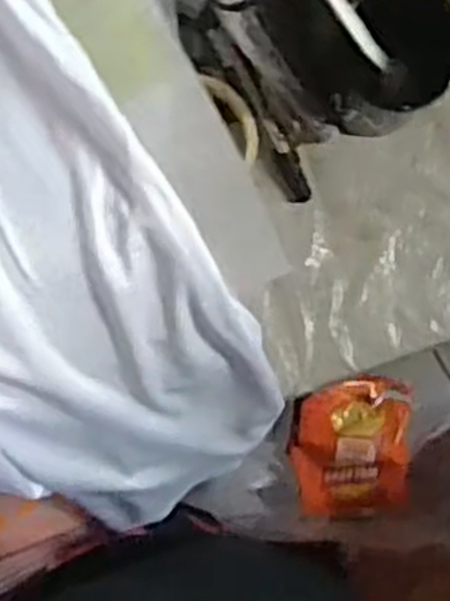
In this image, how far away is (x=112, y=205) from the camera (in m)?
0.440

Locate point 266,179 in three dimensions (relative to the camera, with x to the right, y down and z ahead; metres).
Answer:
(0.030, -0.086, 0.671)

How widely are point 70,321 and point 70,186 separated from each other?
0.227 ft

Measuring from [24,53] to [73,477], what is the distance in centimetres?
26.6

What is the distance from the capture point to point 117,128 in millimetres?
433

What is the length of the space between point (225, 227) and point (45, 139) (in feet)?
0.825

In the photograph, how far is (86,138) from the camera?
1.425 ft

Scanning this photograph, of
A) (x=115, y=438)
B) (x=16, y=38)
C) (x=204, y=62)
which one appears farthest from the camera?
(x=204, y=62)

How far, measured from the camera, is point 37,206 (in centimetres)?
44.0

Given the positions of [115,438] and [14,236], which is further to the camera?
[115,438]

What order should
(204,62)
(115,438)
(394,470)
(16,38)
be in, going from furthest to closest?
(394,470) → (204,62) → (115,438) → (16,38)

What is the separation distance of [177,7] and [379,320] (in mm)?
263

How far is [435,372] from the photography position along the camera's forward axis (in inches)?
39.22

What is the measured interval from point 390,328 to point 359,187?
0.105 meters

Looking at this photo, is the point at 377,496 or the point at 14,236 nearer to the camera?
the point at 14,236

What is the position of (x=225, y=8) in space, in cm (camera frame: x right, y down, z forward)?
(0.1, -19.0, 61.7)

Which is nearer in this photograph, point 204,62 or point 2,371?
point 2,371

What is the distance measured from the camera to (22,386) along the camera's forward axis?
0.476 metres

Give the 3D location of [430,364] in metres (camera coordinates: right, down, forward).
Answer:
(0.220, 0.069, 0.997)

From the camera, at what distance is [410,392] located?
3.168 feet

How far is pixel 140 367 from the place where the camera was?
50.5 centimetres

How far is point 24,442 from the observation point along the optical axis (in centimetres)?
51.2

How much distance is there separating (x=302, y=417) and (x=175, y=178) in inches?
14.97
